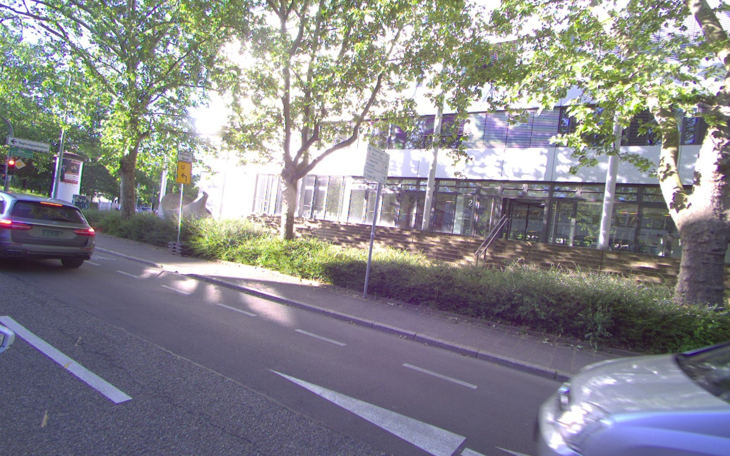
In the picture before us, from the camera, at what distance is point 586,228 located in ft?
159

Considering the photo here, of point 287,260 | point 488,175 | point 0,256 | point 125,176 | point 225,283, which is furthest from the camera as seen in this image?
point 488,175

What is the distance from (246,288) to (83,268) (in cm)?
381

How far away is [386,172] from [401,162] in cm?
1474

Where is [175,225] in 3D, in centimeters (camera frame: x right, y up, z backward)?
(-707, 47, -1387)

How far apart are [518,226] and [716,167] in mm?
48816

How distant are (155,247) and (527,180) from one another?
17711 millimetres

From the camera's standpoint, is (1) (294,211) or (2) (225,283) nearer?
(2) (225,283)

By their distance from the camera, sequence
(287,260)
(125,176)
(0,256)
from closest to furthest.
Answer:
(0,256) → (287,260) → (125,176)

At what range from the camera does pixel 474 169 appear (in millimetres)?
21200

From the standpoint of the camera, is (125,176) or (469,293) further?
(125,176)

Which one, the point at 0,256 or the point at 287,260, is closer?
the point at 0,256

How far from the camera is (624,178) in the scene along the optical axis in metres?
17.5

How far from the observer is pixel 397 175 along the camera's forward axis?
77.6 feet

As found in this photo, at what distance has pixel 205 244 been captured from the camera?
41.5ft

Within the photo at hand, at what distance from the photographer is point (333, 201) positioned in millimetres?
36676

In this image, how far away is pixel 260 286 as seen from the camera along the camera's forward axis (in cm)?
928

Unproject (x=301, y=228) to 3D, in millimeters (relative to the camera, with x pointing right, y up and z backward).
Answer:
(-3577, 481, -20587)

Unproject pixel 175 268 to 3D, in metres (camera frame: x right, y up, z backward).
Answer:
(-5.37, -0.82, -10.55)

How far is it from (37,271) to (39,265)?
1.25 m

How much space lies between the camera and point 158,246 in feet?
47.6

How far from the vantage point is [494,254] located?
49.7 ft

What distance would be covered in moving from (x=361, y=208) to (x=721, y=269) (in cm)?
2142
